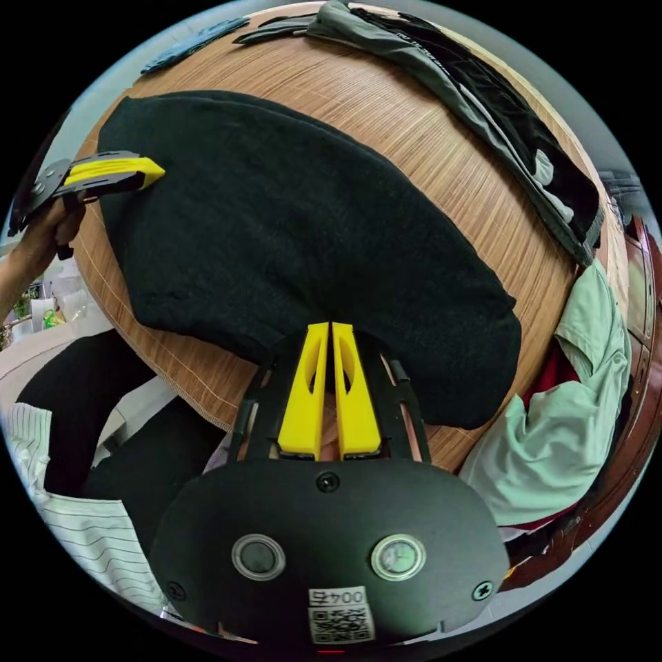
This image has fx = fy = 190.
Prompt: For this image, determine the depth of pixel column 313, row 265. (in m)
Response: It's about 0.169 m away.

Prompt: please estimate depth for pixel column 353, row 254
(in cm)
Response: Its depth is about 16.4 cm.

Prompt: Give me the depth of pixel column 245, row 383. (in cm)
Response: Around 22.1 cm.

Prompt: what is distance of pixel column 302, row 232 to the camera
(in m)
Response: About 0.159 m from the camera.

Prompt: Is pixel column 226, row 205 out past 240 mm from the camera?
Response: No

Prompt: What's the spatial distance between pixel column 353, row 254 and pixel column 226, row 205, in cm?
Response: They're about 13.6 cm apart.

